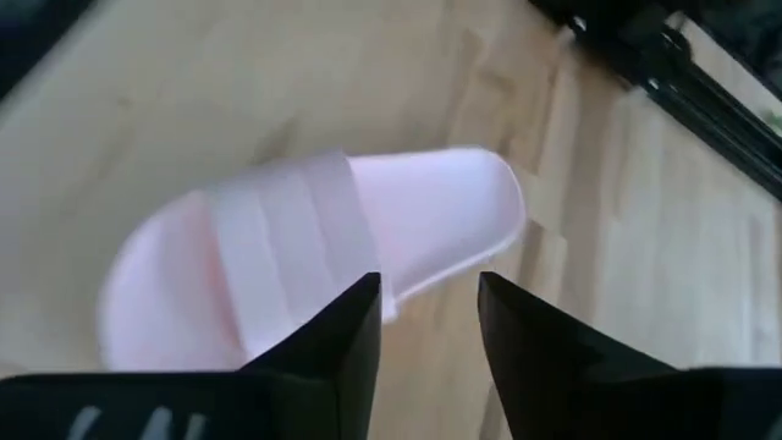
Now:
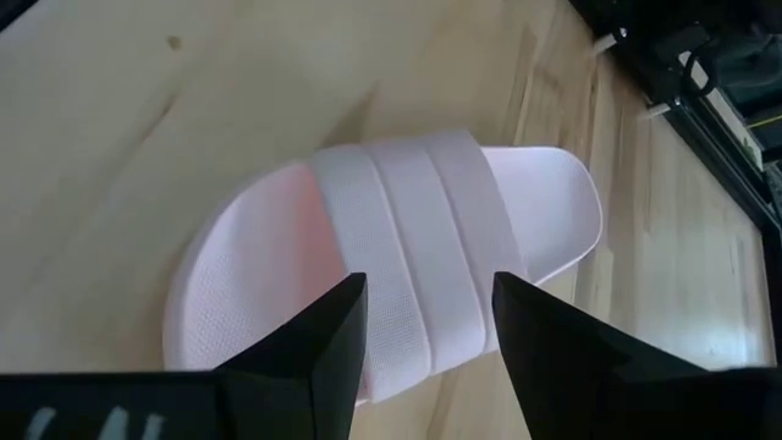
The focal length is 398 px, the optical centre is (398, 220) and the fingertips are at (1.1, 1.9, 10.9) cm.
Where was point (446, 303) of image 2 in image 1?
[310, 298]
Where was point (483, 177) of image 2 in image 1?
[348, 191]
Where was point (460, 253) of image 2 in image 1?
[323, 257]
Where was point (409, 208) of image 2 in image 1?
[282, 221]
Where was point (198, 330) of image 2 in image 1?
[121, 331]
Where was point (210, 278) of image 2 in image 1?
[129, 291]
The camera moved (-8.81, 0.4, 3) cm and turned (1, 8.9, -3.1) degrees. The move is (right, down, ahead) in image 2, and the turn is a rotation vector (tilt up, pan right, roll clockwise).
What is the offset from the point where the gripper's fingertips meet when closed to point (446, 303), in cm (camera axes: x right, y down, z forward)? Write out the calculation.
In image 1: (310, 298)
Lens distortion: small
With the camera's turn undone = (310, 298) rotated by (-1, -8.9, 3.1) degrees = (237, 302)
Shift in x = 237 - 446 = -209 px
Pixels from centre = 237 - 398 = -161 px
Depth = (focal length · move right - pixels from centre · move ahead) / shift = (398 · (-8.81) - (-161) · 3) / (-209) = (-3506.38 - (-483)) / (-209) = -3023.38 / (-209) = 14.5 cm
Right of the camera = (x - centre x) · depth / focal length = (446 - 398) · 14.5 / 398 = 1.7 cm
Down from the camera = (y - centre y) · depth / focal length = (303 - 220) · 14.5 / 398 = 3.0 cm
Offset = (right, down, depth) - fingertips = (1.7, 3.0, 14.5) - (1.1, 1.9, 10.9) = (0.6, 1.1, 3.6) cm
Between the fingers? no
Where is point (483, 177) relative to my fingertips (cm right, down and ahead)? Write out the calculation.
In image 1: (348, 191)
Lens distortion: small
With the camera's turn undone = (348, 191) rotated by (-1, -8.9, 3.1) degrees = (285, 193)
Shift in x = 285 - 483 = -198 px
Pixels from centre = 285 - 398 = -113 px
Depth = (focal length · move right - pixels from centre · move ahead) / shift = (398 · (-8.81) - (-113) · 3) / (-198) = (-3506.38 - (-339)) / (-198) = -3167.38 / (-198) = 16.0 cm
Right of the camera = (x - centre x) · depth / focal length = (483 - 398) · 16.0 / 398 = 3.4 cm
Down from the camera = (y - centre y) · depth / focal length = (177 - 220) · 16.0 / 398 = -1.7 cm
Offset = (right, down, depth) - fingertips = (3.4, -1.7, 16.0) - (1.1, 1.9, 10.9) = (2.3, -3.6, 5.1) cm
Between the fingers? no
